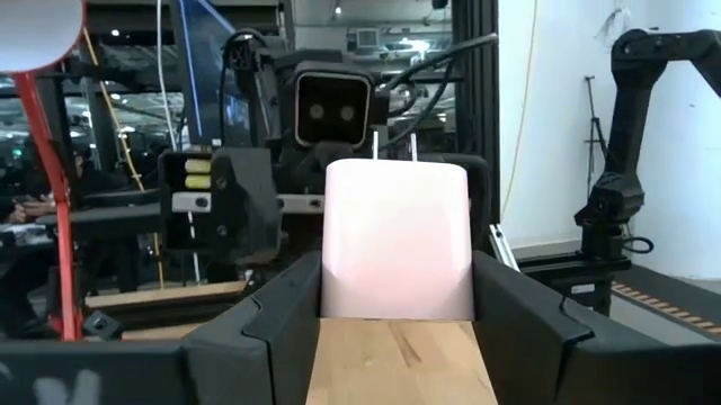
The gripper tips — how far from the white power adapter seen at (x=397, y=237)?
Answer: around 0.020m
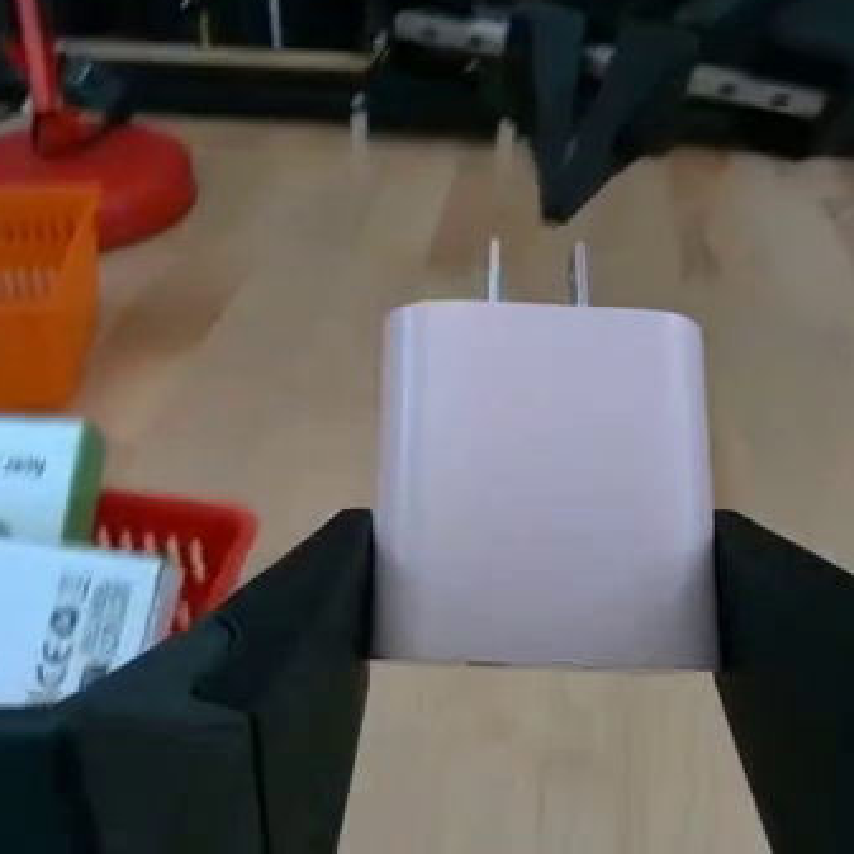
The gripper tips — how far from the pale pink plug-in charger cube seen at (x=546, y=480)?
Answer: around 0.020m
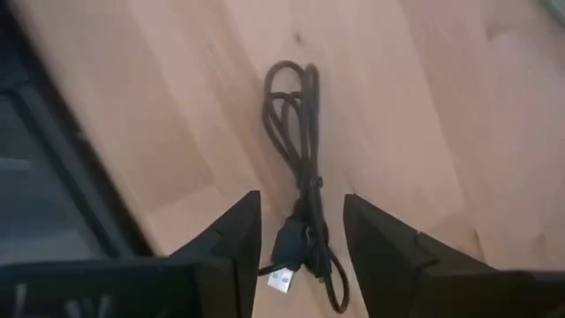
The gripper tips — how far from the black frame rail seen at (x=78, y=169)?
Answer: around 0.115m
